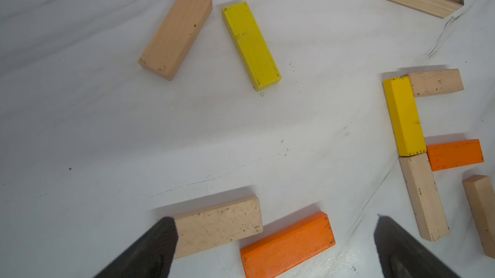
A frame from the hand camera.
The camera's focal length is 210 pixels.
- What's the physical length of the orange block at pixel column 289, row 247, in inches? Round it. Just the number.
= 3
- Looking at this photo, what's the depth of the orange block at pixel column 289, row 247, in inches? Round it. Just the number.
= 8
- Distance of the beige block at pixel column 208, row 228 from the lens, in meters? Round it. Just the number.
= 0.18
